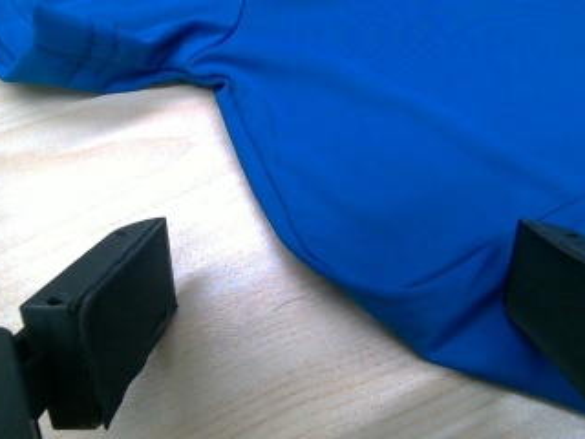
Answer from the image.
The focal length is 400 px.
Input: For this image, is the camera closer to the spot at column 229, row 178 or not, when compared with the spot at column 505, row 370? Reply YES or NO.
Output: NO
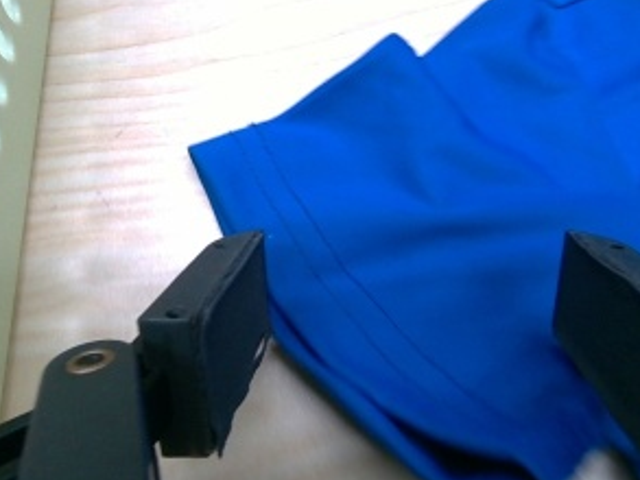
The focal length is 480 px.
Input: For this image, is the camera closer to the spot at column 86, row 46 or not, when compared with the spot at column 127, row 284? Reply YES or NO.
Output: NO
